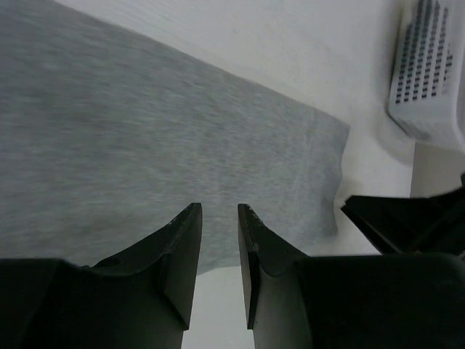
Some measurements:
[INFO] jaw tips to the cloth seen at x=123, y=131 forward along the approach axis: 2.4 inches
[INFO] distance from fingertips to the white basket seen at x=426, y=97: 17.4 inches
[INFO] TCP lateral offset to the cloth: left: 2.5 inches
